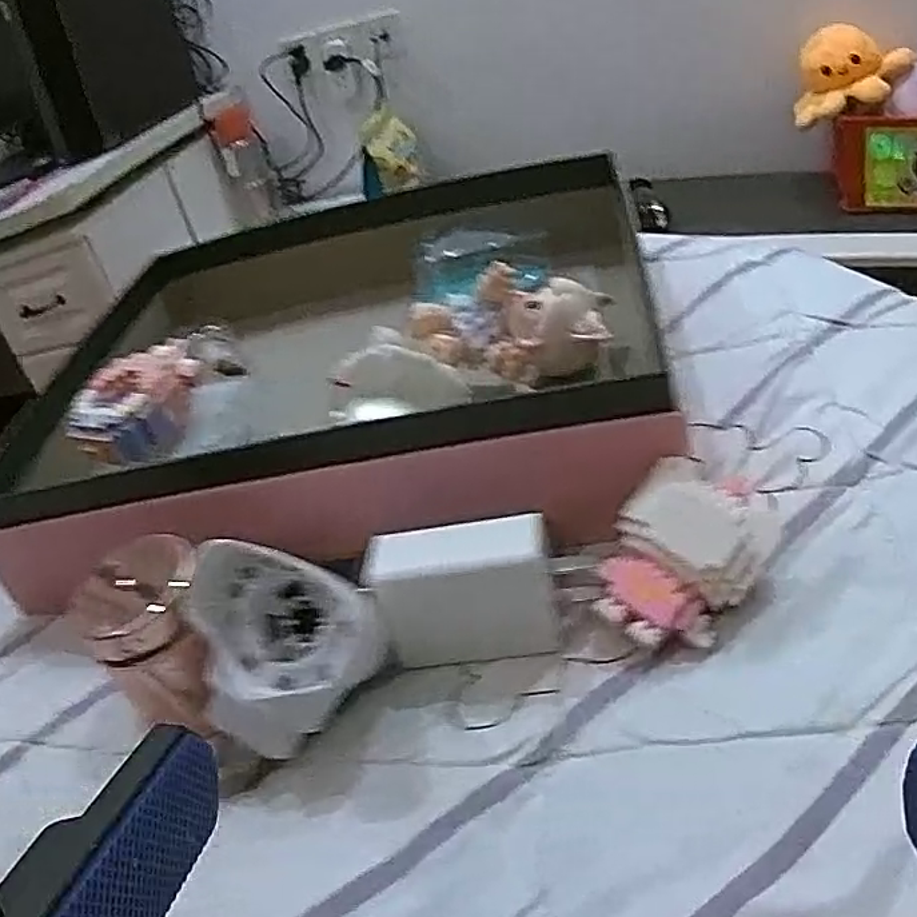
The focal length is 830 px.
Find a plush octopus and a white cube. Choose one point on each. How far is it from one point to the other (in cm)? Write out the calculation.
Plush octopus: at (846, 72), depth ~ 105.7 cm
White cube: at (462, 590), depth ~ 22.7 cm
Difference across the image ~ 81.3 cm
Depth difference = 105.7 - 22.7 = 83.0 cm
Distance = sqrt(difference across the image**2 + depth difference**2) = sqrt(81.3**2 + 83.0**2) = 116.2 cm
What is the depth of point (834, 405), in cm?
29.9
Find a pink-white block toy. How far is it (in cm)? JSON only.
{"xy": [689, 563], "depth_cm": 22.6}
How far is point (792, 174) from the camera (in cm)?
132.6
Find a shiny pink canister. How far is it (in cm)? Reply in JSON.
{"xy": [148, 610], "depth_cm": 21.4}
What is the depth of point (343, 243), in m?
0.437
